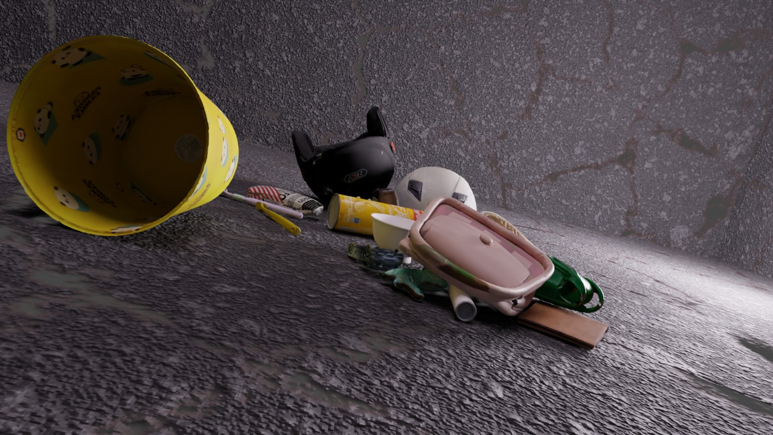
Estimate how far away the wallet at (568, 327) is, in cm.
74.9
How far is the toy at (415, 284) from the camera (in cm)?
75.5
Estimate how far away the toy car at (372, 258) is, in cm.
82.9
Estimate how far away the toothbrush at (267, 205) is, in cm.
108.7
